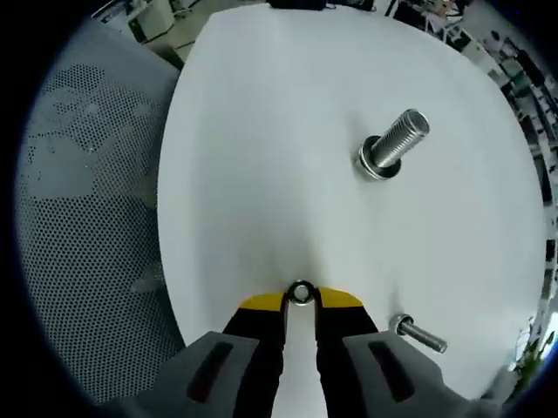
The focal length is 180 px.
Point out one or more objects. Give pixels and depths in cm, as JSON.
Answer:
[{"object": "white table", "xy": [261, 157], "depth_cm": 13.8}, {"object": "small metal washer", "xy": [301, 293], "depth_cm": 12.1}, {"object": "threaded stud", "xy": [401, 139], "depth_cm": 8.9}, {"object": "smaller bolt", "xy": [420, 334], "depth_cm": 8.1}]

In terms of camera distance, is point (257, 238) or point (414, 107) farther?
point (414, 107)

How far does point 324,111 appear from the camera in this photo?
14.9 cm

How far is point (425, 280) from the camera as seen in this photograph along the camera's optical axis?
12.7 centimetres

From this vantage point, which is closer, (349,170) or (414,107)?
(349,170)

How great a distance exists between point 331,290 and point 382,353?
0.194 ft

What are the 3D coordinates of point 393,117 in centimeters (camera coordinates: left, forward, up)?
(-10.3, 15.4, 9.4)

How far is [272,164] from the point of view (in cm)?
13.7

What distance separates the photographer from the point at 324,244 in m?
0.129

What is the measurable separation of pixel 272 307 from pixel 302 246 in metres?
0.055

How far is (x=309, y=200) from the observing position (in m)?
0.134

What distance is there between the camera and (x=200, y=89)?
14.9cm

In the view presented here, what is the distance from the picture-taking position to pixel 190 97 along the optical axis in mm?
147

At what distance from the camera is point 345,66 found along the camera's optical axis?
16.4 centimetres

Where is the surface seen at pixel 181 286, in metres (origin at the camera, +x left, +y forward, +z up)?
(0.089, 0.117, -0.062)

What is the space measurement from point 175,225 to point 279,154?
0.332ft

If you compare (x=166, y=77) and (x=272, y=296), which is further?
(x=166, y=77)

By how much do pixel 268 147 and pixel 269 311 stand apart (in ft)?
0.380
